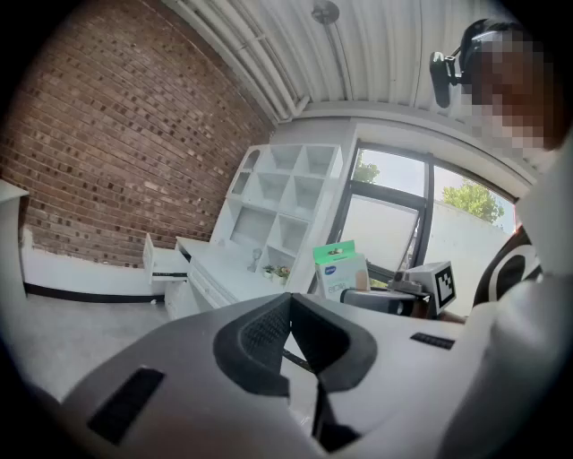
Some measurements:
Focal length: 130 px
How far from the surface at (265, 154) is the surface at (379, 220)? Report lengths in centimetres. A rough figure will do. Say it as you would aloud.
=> One hundred forty centimetres.
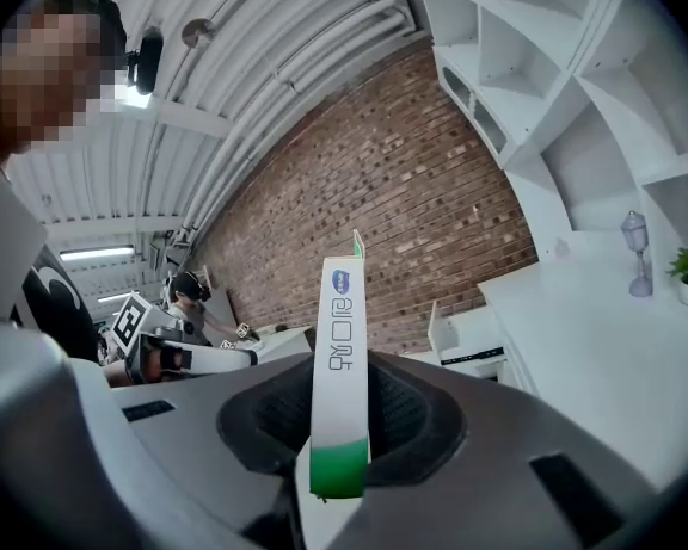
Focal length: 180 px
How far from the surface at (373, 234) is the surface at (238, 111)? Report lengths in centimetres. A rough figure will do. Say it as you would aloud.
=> One hundred eighty-one centimetres.
